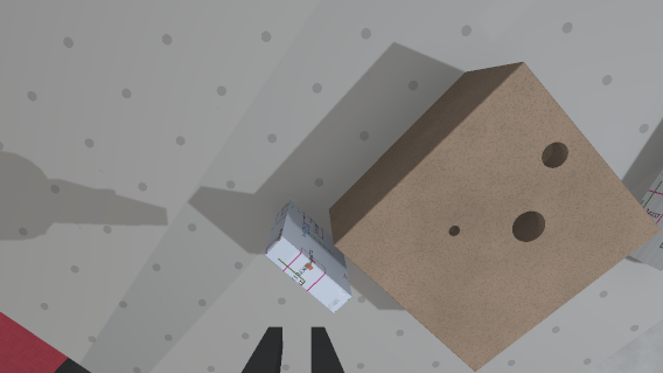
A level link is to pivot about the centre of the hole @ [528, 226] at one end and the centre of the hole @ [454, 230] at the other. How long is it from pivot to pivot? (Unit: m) 0.040
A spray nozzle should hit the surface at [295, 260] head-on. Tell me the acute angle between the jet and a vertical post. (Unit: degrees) 1
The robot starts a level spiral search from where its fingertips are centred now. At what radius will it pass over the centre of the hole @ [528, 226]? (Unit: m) 0.128
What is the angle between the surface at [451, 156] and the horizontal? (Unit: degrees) 0
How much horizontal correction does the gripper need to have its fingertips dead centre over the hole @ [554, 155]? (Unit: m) 0.148
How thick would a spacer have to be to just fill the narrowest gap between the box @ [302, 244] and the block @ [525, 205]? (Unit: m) 0.014
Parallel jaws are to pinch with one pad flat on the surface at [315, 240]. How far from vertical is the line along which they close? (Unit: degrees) 90
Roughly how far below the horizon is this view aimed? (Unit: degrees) 77
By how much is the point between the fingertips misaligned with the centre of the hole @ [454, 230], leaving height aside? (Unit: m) 0.089
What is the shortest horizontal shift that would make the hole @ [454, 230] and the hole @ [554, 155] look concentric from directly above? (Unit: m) 0.062
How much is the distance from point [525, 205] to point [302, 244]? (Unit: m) 0.123
